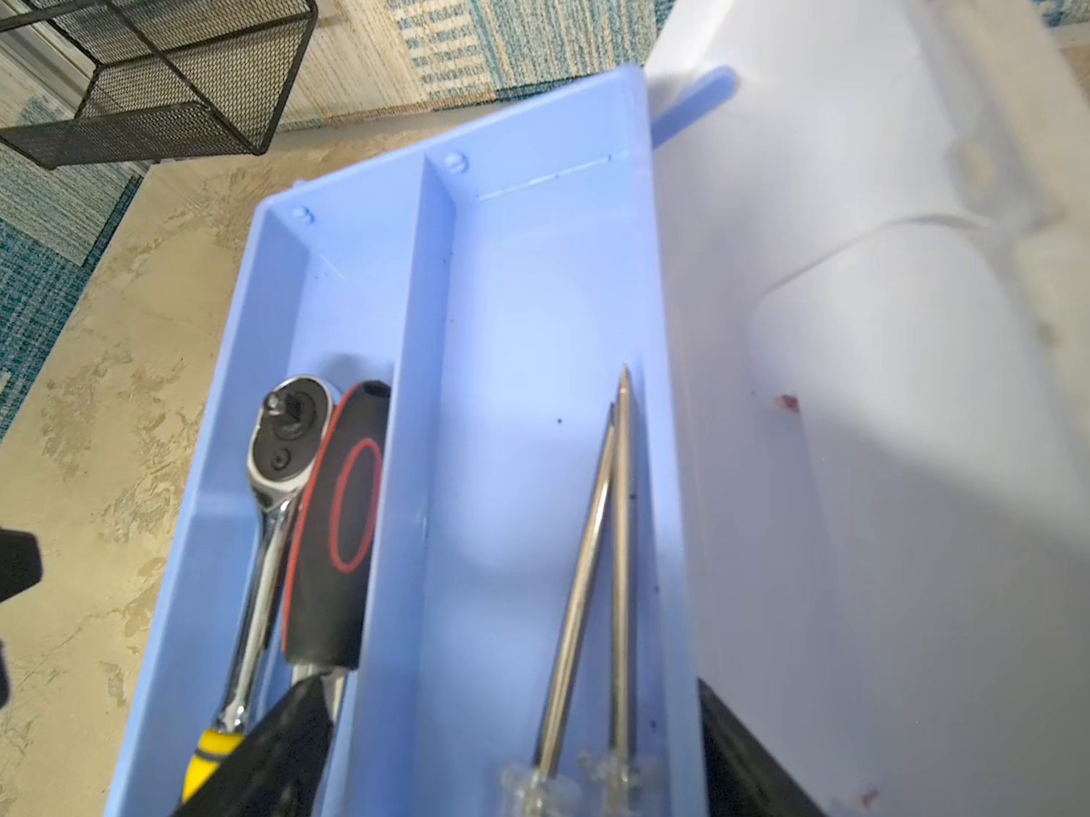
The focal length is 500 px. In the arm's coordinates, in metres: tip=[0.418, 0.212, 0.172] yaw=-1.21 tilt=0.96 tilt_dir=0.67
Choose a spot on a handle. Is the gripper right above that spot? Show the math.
Handle: pixel (330, 558)
Where the gripper would land: (523, 710)
Offset right in the picture ≈ -0.039 m
Offset up in the picture ≈ 0.030 m
Picture right, in the arm's axes = (cos(yaw), sin(yaw)) = (cos(-1.21), sin(-1.21)) = (0.353, -0.936)
Picture up, in the arm's axes = (-sin(yaw), cos(yaw)) = (0.936, 0.353)
Move = offset right × picture right + offset up × picture up = -0.039 × (0.353, -0.936) + 0.030 × (0.936, 0.353) = (0.014, 0.047) m
Target = tip + move = (0.418, 0.212) + (0.014, 0.047) = (0.432, 0.259) m
Distance to move = √(0.014² + 0.047²) = 0.049 m
Lined up (within 0.02 m)? 0.049 ≥ 0.02, so no
